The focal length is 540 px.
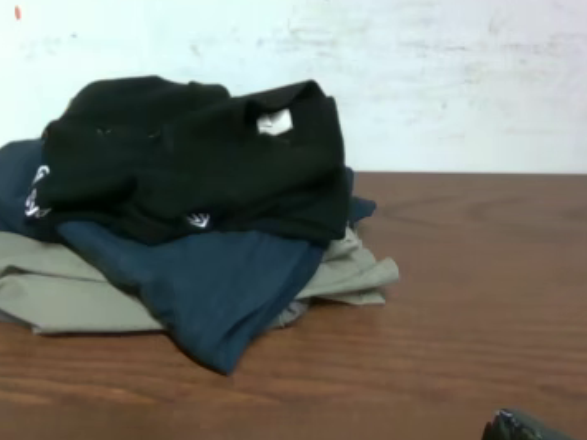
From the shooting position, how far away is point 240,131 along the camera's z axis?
40.4 cm

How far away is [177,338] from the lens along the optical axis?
33.2cm

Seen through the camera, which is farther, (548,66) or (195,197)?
(548,66)

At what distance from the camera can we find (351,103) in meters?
0.599

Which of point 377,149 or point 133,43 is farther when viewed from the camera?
point 377,149

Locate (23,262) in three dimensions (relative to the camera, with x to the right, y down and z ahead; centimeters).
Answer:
(-19.6, 3.0, 36.9)

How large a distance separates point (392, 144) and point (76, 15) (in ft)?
1.188

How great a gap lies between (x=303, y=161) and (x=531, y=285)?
22.4 cm

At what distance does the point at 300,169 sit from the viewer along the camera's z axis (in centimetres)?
36.7

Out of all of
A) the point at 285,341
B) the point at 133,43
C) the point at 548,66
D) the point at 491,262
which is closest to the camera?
the point at 285,341

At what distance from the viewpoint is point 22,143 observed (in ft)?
1.413

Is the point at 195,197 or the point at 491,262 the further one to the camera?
the point at 491,262

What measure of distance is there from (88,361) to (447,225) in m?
0.359

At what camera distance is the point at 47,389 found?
1.012 ft

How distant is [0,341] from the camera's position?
34.1cm

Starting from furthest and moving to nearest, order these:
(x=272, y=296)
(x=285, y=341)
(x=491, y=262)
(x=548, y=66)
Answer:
(x=548, y=66), (x=491, y=262), (x=285, y=341), (x=272, y=296)

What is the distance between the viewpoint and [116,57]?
54.5 cm

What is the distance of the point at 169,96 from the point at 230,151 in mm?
92

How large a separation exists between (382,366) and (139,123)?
25.4cm

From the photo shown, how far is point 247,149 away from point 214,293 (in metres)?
0.116

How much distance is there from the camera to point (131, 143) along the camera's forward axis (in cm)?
38.9

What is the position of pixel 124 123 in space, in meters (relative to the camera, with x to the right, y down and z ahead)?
(-0.133, -0.076, 0.413)

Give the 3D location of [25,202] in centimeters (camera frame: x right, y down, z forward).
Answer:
(-20.4, -1.4, 38.8)
